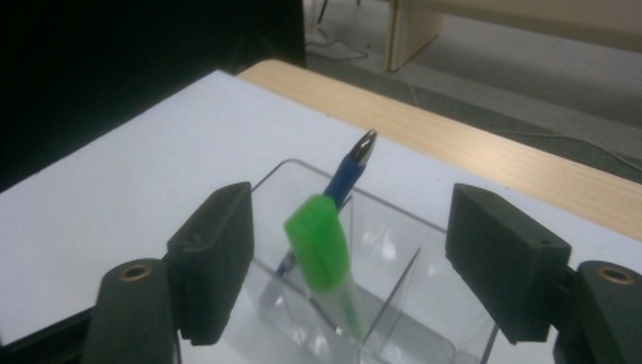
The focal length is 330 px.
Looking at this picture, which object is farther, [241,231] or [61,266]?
[61,266]

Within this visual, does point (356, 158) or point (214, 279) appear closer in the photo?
point (214, 279)

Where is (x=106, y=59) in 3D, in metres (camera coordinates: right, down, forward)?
(-0.437, -0.249, 0.668)

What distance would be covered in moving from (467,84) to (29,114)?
1694mm

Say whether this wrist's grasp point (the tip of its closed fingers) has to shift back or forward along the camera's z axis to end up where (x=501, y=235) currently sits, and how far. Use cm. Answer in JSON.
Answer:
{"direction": "back", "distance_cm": 3.7}

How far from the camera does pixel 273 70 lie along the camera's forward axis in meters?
0.51

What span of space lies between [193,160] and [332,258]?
0.25 meters

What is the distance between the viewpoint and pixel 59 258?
0.27 metres

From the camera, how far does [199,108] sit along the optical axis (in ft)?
1.34

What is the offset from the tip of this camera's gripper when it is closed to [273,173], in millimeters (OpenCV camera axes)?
(-35, -11, 69)

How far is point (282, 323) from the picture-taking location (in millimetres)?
206

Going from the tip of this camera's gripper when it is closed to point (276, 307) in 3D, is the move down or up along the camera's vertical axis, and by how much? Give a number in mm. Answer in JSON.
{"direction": "down", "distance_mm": 62}

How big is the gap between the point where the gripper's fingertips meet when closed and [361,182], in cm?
20.1

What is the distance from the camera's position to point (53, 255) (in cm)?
27.3

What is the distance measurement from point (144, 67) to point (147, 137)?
485 millimetres

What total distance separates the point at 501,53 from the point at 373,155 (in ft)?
6.27

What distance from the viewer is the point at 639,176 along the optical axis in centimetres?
119.1

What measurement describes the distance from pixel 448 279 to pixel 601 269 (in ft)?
0.37

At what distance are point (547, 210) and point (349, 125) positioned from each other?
0.21 m

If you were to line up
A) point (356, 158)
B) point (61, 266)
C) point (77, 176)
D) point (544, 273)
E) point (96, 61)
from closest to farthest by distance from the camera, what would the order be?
point (544, 273)
point (356, 158)
point (61, 266)
point (77, 176)
point (96, 61)

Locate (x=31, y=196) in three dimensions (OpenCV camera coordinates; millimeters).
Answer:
(-284, 14, 321)

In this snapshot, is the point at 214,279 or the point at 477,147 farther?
the point at 477,147

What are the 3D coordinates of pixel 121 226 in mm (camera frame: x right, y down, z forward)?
(-176, 40, 290)

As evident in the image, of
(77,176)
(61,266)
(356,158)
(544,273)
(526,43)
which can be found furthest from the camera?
(526,43)

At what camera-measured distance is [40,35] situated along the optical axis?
22.11 inches

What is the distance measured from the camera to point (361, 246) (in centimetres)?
19.3

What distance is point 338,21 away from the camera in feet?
7.34
